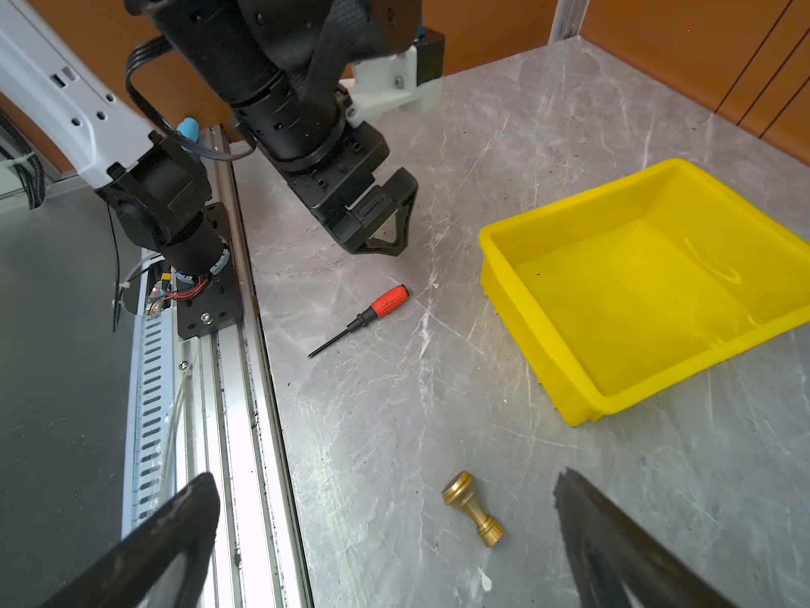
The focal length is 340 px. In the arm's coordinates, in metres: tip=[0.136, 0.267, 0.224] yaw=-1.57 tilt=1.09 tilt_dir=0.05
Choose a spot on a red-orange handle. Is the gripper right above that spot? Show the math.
Red-orange handle: pixel (396, 296)
Spot straight below the gripper: (408, 530)
Error right in the picture ≈ -0.005 m
Error up in the picture ≈ 0.198 m
Picture right, in the arm's axes = (cos(yaw), sin(yaw)) = (cos(-1.57), sin(-1.57)) = (0.001, -1.000)
Picture up, in the arm's axes = (-sin(yaw), cos(yaw)) = (1.000, 0.001)
Move = error right × picture right + error up × picture up = -0.005 × (0.001, -1.000) + 0.198 × (1.000, 0.001) = (0.198, 0.005) m
Goal = tip + move = (0.136, 0.267) + (0.198, 0.005) = (0.334, 0.272) m
Distance to move = √(0.198² + 0.005²) = 0.198 m
Lined up (within 0.02 m)? 0.198 ≥ 0.02, so no
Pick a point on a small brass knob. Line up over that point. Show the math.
Small brass knob: pixel (460, 497)
Spot straight below the gripper: (408, 530)
Error right in the picture ≈ 0.040 m
Error up in the picture ≈ 0.017 m
Picture right, in the arm's axes = (cos(yaw), sin(yaw)) = (cos(-1.57), sin(-1.57)) = (0.001, -1.000)
Picture up, in the arm's axes = (-sin(yaw), cos(yaw)) = (1.000, 0.001)
Move = error right × picture right + error up × picture up = 0.040 × (0.001, -1.000) + 0.017 × (1.000, 0.001) = (0.017, -0.040) m
Goal = tip + move = (0.136, 0.267) + (0.017, -0.040) = (0.153, 0.227) m
Distance to move = √(0.017² + (-0.040)²) = 0.043 m
Lined up before the move (within 0.02 m)? 0.043 ≥ 0.02, so no
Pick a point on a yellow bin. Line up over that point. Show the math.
Yellow bin: pixel (646, 277)
Spot straight below the gripper: (408, 530)
Error right in the picture ≈ 0.266 m
Error up in the picture ≈ 0.211 m
Picture right, in the arm's axes = (cos(yaw), sin(yaw)) = (cos(-1.57), sin(-1.57)) = (0.001, -1.000)
Picture up, in the arm's axes = (-sin(yaw), cos(yaw)) = (1.000, 0.001)
Move = error right × picture right + error up × picture up = 0.266 × (0.001, -1.000) + 0.211 × (1.000, 0.001) = (0.211, -0.266) m
Goal = tip + move = (0.136, 0.267) + (0.211, -0.266) = (0.347, 0.001) m
Distance to move = √(0.211² + (-0.266)²) = 0.340 m
Lined up before the move (within 0.02 m)? 0.340 ≥ 0.02, so no
